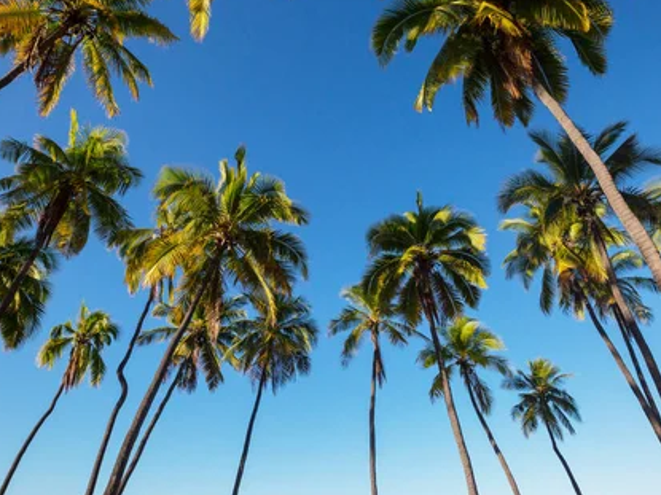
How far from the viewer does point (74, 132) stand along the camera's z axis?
53.6 feet

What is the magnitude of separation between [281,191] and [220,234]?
2348 mm

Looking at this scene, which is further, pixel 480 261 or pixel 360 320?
pixel 360 320

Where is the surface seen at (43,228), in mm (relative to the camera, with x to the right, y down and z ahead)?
(-9071, -565, 15090)

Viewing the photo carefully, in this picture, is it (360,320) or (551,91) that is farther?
(360,320)

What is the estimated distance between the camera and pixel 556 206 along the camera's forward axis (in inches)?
557

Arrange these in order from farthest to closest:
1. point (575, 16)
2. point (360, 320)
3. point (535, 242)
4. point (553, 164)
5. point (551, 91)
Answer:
point (360, 320) > point (535, 242) > point (553, 164) > point (551, 91) > point (575, 16)

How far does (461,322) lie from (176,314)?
1414 centimetres

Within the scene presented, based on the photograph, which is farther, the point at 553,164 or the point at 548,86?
the point at 553,164

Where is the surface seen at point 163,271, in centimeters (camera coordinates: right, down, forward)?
(-488, 73, 1370)

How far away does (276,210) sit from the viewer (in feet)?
49.1

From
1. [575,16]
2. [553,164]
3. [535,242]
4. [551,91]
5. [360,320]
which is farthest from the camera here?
[360,320]

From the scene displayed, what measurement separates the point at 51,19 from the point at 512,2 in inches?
452

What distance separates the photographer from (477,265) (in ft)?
56.6

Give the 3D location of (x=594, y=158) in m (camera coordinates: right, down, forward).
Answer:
(5.33, -1.78, 9.08)

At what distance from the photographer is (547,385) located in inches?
1082

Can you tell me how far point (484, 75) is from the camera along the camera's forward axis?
1305 cm

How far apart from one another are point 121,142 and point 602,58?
15.4m

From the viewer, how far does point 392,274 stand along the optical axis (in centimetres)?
1804

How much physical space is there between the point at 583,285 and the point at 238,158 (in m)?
15.1

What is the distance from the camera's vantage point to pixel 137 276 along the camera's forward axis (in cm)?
1559

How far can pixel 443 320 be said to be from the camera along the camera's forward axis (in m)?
18.1

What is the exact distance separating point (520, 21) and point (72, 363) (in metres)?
24.6
